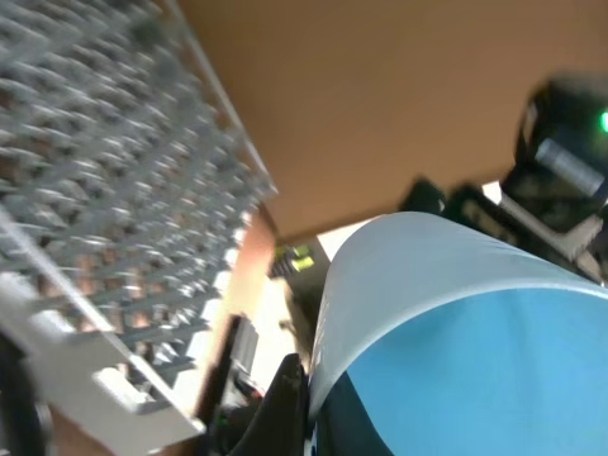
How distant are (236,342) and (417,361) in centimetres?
54.2

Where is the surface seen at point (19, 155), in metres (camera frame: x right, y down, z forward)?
(-0.274, -0.070, 0.400)

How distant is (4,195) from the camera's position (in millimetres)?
375

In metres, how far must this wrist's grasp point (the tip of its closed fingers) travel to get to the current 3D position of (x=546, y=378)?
0.079

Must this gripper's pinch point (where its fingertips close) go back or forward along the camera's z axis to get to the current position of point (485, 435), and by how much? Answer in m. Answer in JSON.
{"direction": "forward", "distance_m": 0.032}

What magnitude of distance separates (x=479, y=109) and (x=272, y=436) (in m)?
0.819

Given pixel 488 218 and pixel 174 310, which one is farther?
pixel 174 310

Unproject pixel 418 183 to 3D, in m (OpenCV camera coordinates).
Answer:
(0.069, -0.027, 0.245)

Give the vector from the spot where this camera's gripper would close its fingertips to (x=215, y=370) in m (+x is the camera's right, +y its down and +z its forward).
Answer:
(-0.130, 0.174, 0.506)

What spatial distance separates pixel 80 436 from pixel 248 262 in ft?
1.491

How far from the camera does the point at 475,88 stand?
0.742 m

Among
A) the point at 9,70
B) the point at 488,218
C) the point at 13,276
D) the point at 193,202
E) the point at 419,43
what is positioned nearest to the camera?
the point at 488,218

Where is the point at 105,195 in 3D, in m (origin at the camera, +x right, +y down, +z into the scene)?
(-0.231, -0.038, 0.485)

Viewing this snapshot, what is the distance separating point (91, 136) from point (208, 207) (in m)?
0.198

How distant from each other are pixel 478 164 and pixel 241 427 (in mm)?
653

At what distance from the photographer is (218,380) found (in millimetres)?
596

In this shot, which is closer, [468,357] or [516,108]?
[468,357]

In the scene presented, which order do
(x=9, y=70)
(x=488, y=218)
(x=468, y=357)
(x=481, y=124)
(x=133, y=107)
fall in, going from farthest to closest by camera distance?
(x=481, y=124)
(x=133, y=107)
(x=9, y=70)
(x=488, y=218)
(x=468, y=357)

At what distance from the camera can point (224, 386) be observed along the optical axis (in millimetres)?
579

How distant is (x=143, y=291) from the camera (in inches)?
19.49

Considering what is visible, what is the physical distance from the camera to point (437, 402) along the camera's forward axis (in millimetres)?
136

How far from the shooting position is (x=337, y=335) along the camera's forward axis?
3.42 inches

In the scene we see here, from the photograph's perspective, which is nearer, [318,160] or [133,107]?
[133,107]

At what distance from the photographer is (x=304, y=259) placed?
2886 mm

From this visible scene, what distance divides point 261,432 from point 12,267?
0.316 m

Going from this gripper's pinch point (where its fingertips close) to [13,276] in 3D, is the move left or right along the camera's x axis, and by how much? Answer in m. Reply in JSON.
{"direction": "left", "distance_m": 0.214}

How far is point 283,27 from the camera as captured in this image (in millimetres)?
711
